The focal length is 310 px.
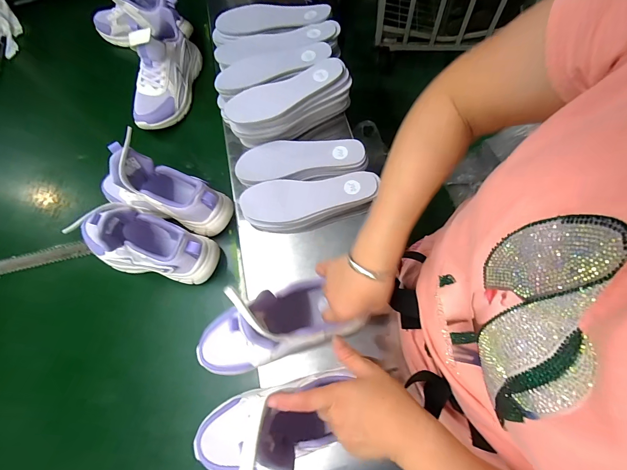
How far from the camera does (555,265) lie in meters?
0.177

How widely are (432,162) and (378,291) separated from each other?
0.460ft

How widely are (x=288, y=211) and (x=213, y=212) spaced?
5.03 inches

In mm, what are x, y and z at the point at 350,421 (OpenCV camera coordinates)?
(33, 167, 276)

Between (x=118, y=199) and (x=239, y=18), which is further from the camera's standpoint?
(x=239, y=18)

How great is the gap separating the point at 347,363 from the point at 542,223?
0.714ft

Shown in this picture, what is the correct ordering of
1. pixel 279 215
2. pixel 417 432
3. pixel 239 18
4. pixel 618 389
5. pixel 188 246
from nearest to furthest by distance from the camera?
pixel 618 389
pixel 417 432
pixel 188 246
pixel 279 215
pixel 239 18

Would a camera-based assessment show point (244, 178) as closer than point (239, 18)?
Yes

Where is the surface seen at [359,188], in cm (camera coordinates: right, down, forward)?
(7.5, -7.6, 50.4)

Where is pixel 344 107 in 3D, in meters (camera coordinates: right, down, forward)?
(0.058, -0.237, 0.576)

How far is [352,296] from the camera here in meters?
0.328

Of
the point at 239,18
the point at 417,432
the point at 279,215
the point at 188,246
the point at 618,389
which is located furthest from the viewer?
the point at 239,18

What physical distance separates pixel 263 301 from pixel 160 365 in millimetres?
246

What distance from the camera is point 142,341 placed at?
1.628ft

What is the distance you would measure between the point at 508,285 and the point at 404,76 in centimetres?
163.2

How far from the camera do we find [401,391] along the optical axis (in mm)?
288

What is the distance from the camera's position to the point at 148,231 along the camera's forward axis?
0.520m

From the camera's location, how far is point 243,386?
17.72 inches

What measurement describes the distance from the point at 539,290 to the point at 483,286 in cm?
3.7

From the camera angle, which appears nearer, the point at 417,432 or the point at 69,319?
the point at 417,432

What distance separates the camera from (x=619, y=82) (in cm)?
15.7

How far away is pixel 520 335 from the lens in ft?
0.632

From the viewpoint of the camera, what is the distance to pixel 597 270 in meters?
0.156
